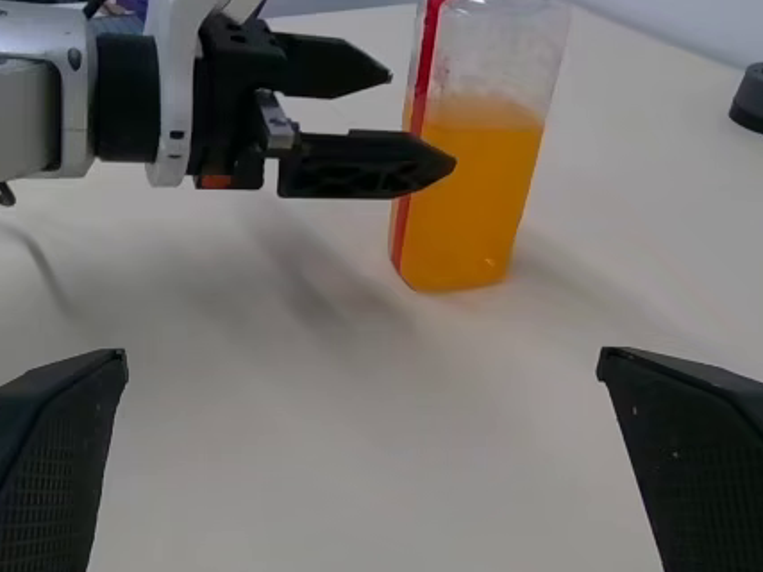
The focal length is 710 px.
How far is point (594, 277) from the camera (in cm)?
36.5
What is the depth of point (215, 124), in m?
0.270
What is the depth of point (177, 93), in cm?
25.7
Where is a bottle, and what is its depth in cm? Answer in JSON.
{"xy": [494, 25], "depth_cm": 27.0}
